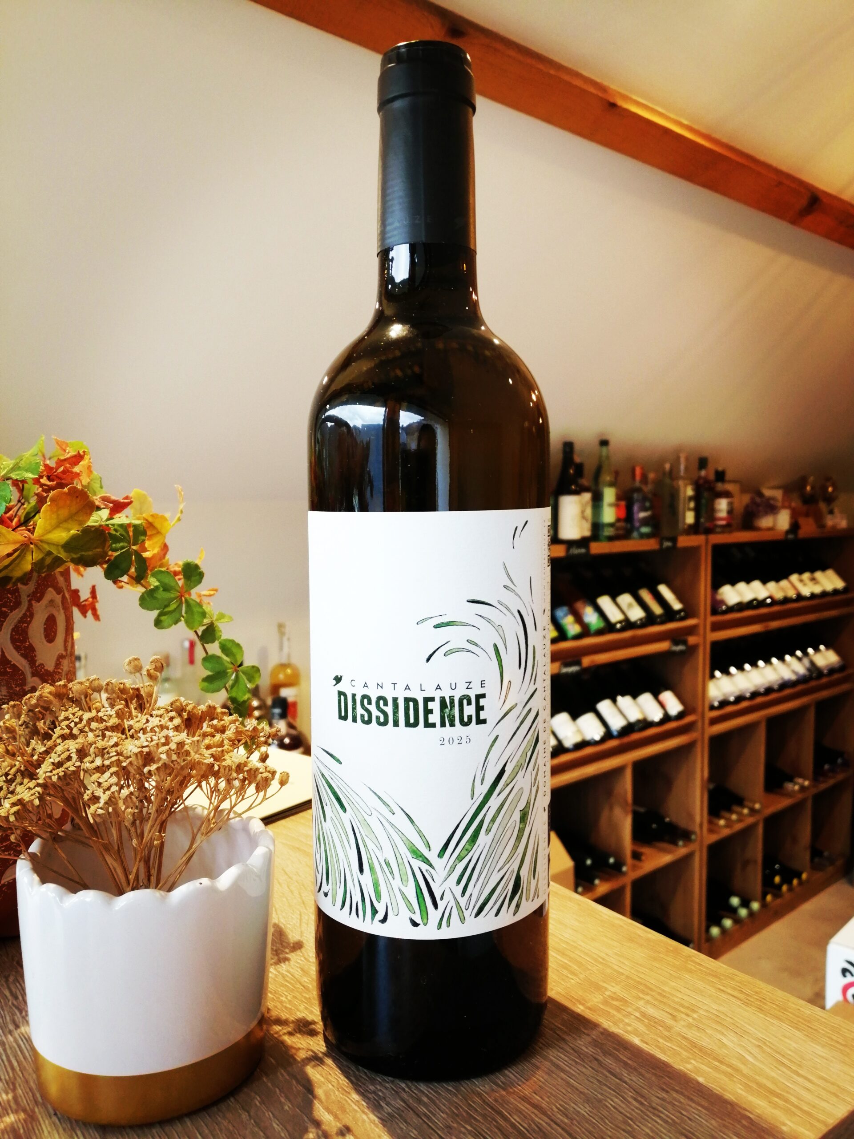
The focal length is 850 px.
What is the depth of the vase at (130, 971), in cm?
25.8
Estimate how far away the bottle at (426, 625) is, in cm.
27.1
